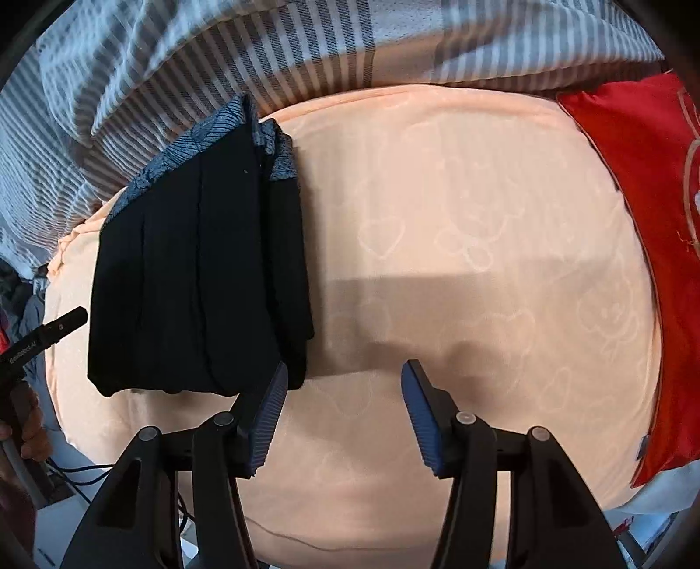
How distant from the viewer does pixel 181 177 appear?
153 millimetres

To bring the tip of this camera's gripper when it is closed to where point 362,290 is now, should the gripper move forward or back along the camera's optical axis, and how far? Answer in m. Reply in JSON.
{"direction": "forward", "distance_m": 0.050}

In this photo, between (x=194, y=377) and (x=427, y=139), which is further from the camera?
(x=427, y=139)

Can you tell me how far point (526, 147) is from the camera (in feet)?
0.532

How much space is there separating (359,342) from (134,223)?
0.674 feet

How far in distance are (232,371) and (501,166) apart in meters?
0.232

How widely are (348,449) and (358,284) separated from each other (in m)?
0.115

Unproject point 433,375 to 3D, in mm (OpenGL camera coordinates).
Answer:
(57, -51, -159)

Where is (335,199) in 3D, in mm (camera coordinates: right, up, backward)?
(-6, 73, -196)

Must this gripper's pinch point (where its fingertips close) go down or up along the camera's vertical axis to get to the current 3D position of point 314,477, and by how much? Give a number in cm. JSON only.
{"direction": "down", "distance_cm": 10.0}

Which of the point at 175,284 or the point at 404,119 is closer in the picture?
the point at 175,284

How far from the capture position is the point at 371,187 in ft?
0.624

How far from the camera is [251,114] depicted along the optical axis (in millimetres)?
143

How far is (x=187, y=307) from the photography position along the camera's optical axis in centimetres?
13.4

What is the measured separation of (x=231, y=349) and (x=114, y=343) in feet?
0.427

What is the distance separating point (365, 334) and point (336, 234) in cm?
7.4

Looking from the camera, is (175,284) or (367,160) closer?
(175,284)

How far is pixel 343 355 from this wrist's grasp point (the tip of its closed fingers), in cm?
4.7

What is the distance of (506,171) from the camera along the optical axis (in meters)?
0.165

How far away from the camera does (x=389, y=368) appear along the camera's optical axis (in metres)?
0.166

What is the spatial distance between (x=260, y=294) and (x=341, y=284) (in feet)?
0.221

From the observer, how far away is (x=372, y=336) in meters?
0.173

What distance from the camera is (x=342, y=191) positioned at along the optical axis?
19.5 centimetres

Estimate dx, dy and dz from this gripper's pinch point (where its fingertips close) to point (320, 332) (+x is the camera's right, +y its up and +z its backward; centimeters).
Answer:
(-1.7, 1.2, -5.4)

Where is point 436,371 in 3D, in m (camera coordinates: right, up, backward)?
(0.059, -0.048, -0.159)
